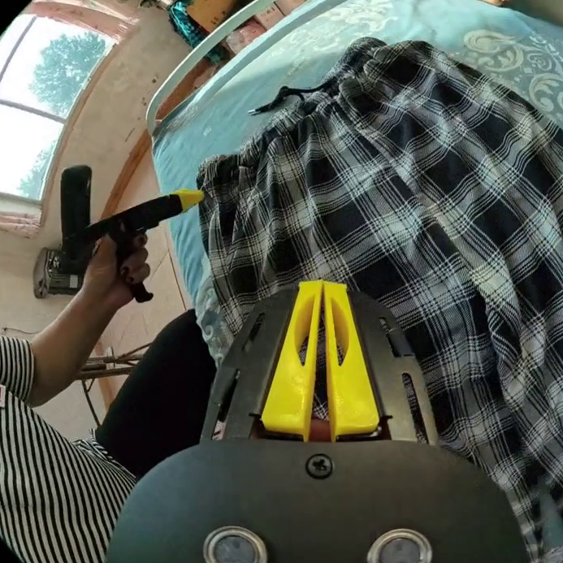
* **depth at the surface at 289,409:** 63 mm
* **which nearer the surface at 232,432 vs the surface at 123,287:** the surface at 232,432
* **the surface at 246,455 vs the surface at 275,390 nearer:** the surface at 246,455
